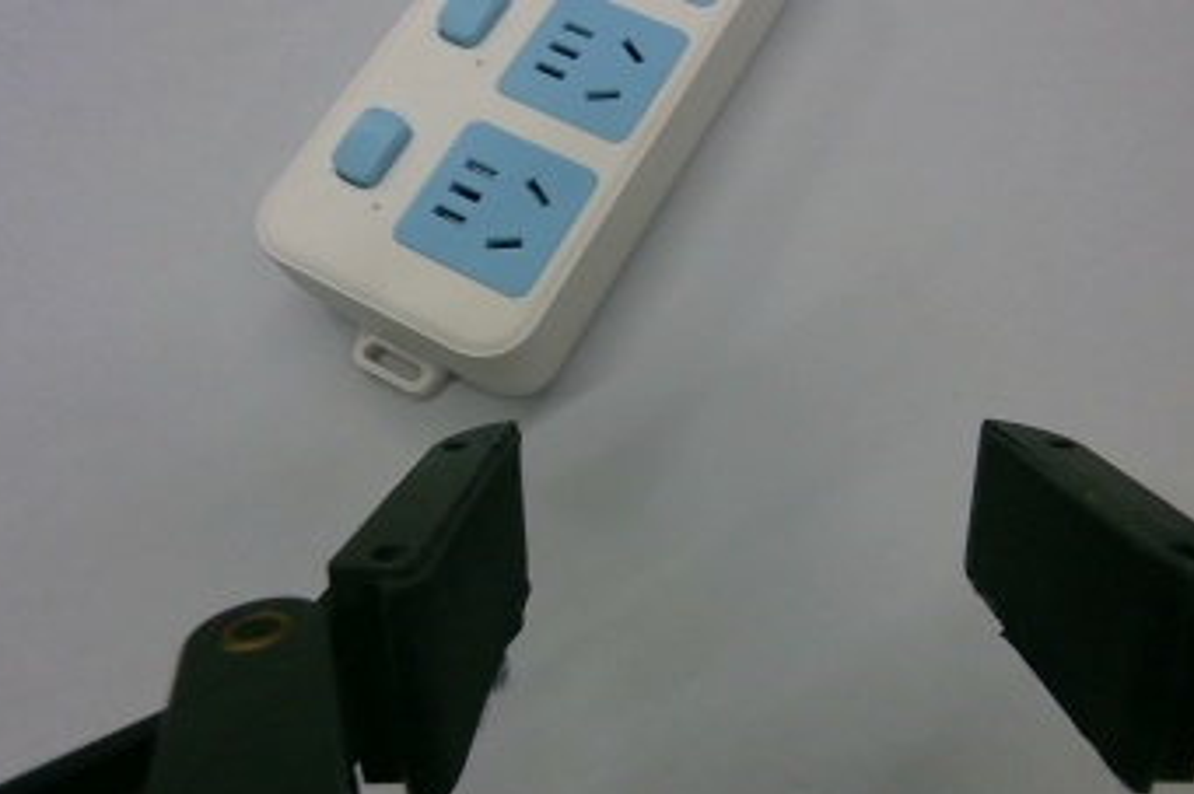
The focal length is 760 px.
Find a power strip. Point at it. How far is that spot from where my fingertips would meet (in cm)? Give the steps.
Where the fingertips would meet: at (751, 470), depth ≈ 11.4 cm
Power strip: at (460, 201), depth ≈ 16.4 cm
Forward = object depth − fingertip depth = 16.4 − 11.4 = 5.0 cm
Right of the fingertips ≈ -5.8 cm
Down from the fingertips ≈ -5.5 cm
Straight-line distance = √(forward² + right² + down²) = √(5.0² + (-5.8)² + (-5.5)²) = 9.4 cm
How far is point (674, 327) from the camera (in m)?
0.19
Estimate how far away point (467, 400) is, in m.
0.18
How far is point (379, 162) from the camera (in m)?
0.17
